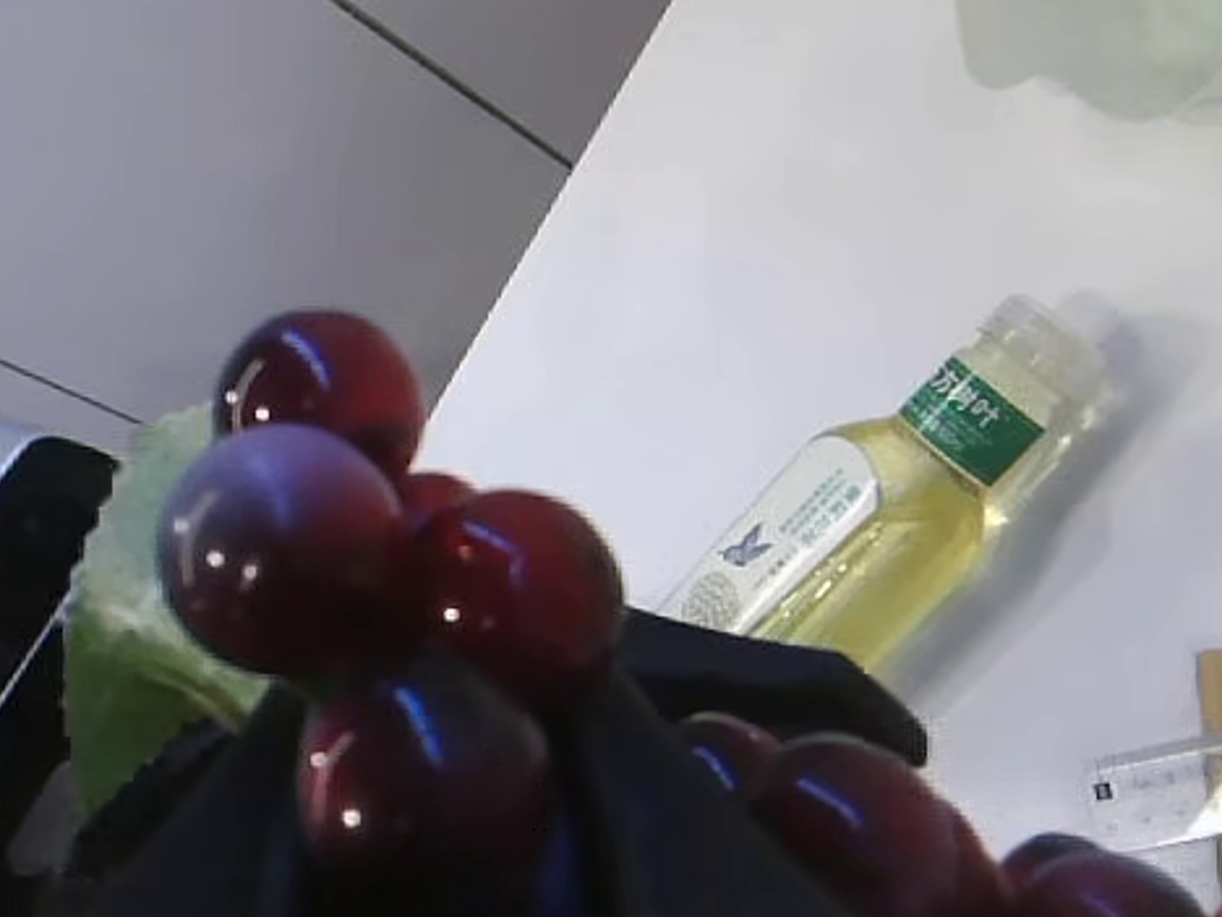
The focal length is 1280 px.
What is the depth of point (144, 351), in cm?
130.5
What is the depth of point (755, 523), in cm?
48.8
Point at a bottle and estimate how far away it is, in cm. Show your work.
Location: (891, 510)
Endpoints: (823, 433), (984, 563)
Size in pixels = √((984 − 823)² + (563 − 433)²) = 207 px
Physical size ≈ 7.4 cm
Depth = focal length × physical size / size in pixels = 1280 × 7.4 / 207 = 45.8 cm
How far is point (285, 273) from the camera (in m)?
1.278
